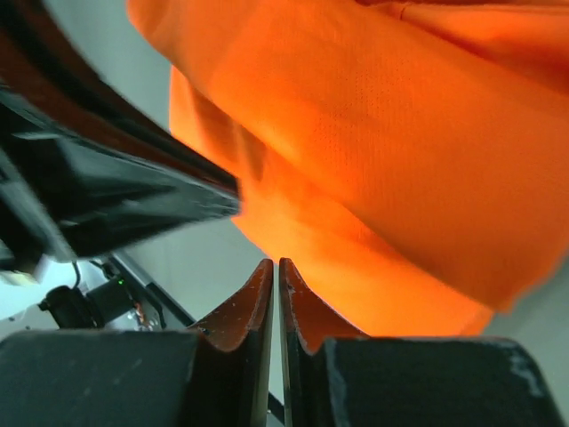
### Does the gap between the lens and pixel 321,161 exceed 20cm? True or false?
false

### Tell me the distance from the viewpoint to pixel 441,103. Measure in centimetres.
11.3cm

### Depth-wise, which is further back, pixel 13,222 or pixel 501,37?
pixel 13,222

